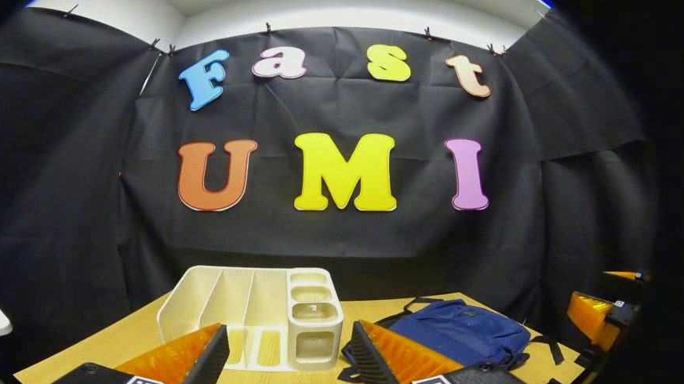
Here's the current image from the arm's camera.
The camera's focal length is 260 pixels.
point (235,340) z distance from camera = 415 mm
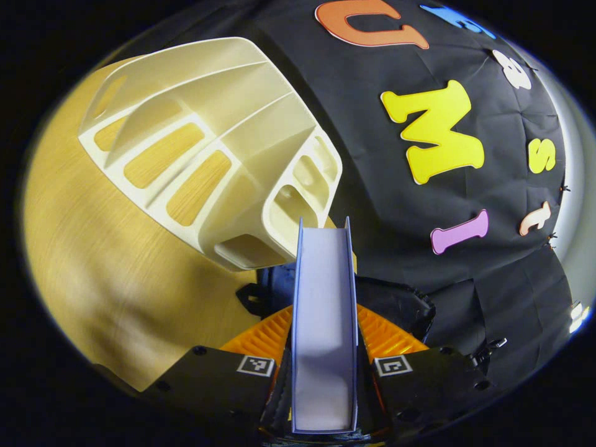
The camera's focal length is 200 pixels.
the cream slotted bookshelf seen at (206,149) z distance from camera = 307 mm
